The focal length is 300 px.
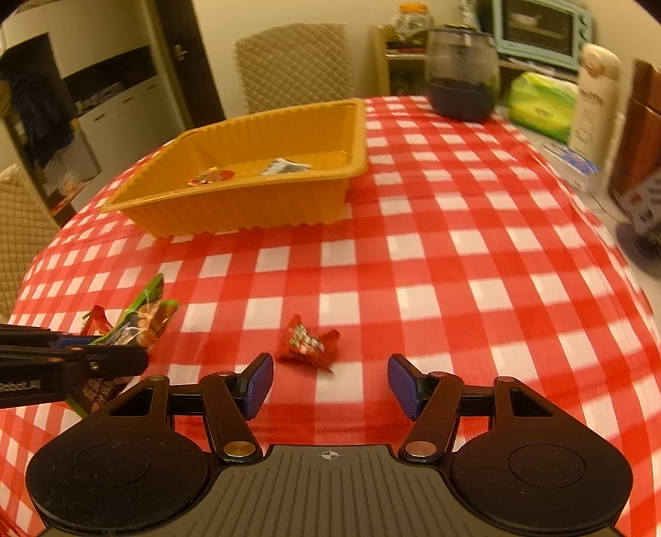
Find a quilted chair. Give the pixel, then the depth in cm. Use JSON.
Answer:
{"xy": [296, 62], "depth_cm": 91.9}

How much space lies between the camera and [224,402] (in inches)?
2.97

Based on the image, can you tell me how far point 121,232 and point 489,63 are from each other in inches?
23.23

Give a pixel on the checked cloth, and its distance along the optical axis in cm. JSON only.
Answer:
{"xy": [455, 269], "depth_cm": 22.1}

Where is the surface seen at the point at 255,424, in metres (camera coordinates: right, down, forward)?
(-0.043, 0.081, 0.165)

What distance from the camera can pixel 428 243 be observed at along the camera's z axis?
0.794 ft

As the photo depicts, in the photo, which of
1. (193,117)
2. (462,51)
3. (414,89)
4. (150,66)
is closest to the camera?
(462,51)

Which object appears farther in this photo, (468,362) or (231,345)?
(231,345)

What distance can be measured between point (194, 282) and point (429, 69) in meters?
0.468

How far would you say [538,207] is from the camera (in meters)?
0.253

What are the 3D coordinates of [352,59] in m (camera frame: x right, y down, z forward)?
(0.097, -0.962, 1.058)

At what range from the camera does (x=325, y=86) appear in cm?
98.5

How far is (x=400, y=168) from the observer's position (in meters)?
0.327

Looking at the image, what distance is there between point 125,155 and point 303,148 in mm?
2459

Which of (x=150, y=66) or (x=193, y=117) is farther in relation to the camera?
(x=193, y=117)

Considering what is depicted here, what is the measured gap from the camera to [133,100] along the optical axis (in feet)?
6.277

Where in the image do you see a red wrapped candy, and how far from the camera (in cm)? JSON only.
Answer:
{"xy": [308, 343], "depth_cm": 18.0}

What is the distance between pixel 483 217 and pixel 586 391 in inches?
6.96

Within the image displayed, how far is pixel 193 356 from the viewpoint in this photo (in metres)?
0.204

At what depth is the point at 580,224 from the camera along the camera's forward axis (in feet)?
0.748
